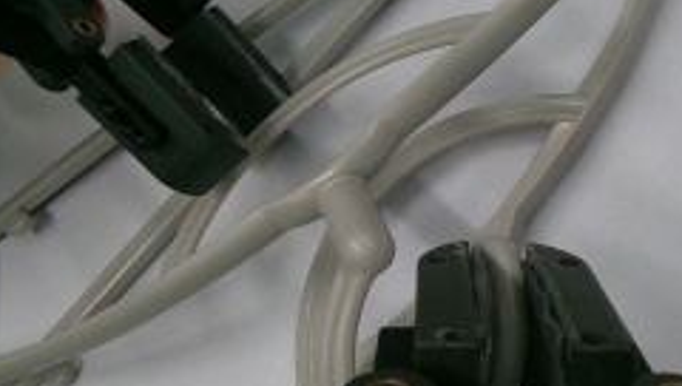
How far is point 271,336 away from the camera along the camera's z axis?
7.41 inches

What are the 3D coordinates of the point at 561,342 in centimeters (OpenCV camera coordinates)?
(2.7, 1.9, 7.3)

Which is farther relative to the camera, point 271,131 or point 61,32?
point 271,131

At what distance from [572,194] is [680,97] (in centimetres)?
4.2

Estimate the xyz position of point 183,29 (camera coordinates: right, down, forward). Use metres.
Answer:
(-0.046, -0.048, 0.198)

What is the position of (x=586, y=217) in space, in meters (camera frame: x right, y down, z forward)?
(0.069, 0.006, 0.165)

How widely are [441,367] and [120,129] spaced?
117 mm

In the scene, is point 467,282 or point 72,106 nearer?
point 467,282

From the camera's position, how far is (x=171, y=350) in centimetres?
19.9

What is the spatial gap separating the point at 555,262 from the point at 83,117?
0.211 m

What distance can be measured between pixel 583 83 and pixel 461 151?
0.041 m

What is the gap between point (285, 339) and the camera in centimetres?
18.6

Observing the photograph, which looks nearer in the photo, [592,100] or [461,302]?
[461,302]

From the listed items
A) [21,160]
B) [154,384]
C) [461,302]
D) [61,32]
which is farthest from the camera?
[21,160]

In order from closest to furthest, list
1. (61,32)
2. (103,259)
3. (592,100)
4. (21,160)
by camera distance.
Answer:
1. (61,32)
2. (592,100)
3. (103,259)
4. (21,160)

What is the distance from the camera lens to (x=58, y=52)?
0.153 meters

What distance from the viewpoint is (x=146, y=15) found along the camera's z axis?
20.2 centimetres

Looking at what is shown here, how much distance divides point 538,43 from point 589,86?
1.06 inches

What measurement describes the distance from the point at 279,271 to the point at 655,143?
4.65 inches

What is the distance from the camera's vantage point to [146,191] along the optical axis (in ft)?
0.753

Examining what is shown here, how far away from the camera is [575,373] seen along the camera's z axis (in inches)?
2.68

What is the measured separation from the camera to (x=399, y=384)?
7.0cm

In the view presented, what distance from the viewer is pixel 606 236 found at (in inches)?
6.32
